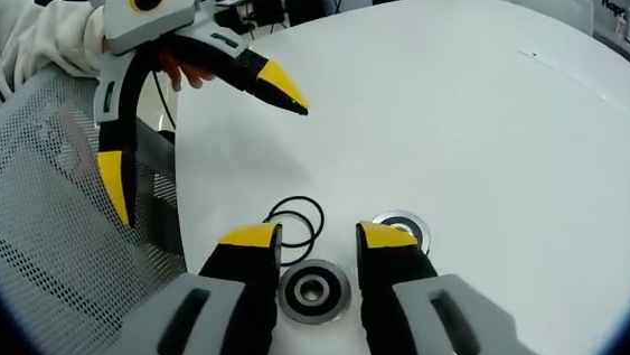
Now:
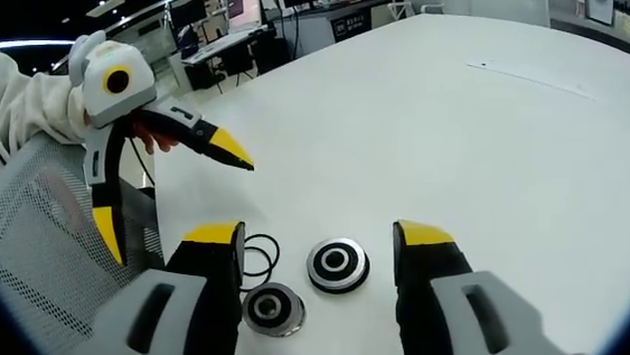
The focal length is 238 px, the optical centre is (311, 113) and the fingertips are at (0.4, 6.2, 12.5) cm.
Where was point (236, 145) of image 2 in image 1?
[289, 82]
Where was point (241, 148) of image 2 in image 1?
[294, 87]
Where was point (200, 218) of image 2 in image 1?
[228, 171]
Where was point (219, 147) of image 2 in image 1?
[269, 83]
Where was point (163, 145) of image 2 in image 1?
[194, 80]
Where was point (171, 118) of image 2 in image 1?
[211, 45]
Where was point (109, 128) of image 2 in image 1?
[130, 55]
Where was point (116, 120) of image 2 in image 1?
[141, 46]
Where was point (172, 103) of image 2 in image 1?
[213, 29]
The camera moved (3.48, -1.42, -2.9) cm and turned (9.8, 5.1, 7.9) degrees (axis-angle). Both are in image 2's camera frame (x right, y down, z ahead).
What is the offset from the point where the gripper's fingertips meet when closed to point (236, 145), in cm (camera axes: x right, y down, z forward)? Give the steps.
Same point in image 1: (289, 82)
Lens distortion: too large to triangulate
Depth by eye ≈ 20.8 cm
Right of the camera ≈ -6.8 cm
Down from the camera ≈ 2.9 cm
Offset = (right, down, depth) − fingertips = (-6.8, 2.9, 20.8) − (0.4, 6.2, 12.5) = (-7.2, -3.3, 8.3) cm
If I closed now, would that point be between the fingertips? no
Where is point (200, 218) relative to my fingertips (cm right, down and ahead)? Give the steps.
Same point in image 1: (228, 171)
Lens distortion: too large to triangulate
Depth by eye ≈ 22.5 cm
Right of the camera ≈ -12.3 cm
Down from the camera ≈ 11.7 cm
Offset = (right, down, depth) − fingertips = (-12.3, 11.7, 22.5) − (0.4, 6.2, 12.5) = (-12.7, 5.5, 10.0) cm
If I closed now, would that point be between the fingertips? no
